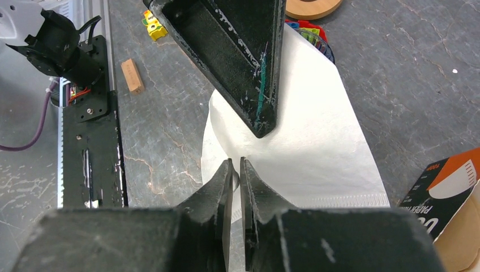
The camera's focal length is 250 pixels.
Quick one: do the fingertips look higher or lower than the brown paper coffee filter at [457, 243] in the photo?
higher
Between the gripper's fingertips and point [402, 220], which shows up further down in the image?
point [402, 220]
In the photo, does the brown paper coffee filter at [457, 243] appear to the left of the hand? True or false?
false
